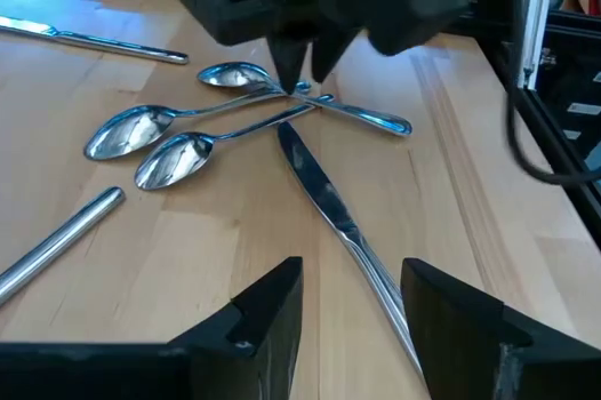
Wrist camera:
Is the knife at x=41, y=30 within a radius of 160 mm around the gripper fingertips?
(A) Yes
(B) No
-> B
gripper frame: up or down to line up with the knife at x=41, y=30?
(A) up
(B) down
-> A
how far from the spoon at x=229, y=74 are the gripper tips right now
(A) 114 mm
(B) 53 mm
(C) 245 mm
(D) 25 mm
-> C
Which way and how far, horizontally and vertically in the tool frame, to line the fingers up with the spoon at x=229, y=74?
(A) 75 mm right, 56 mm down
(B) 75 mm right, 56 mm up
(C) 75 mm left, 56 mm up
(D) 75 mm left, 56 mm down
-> C
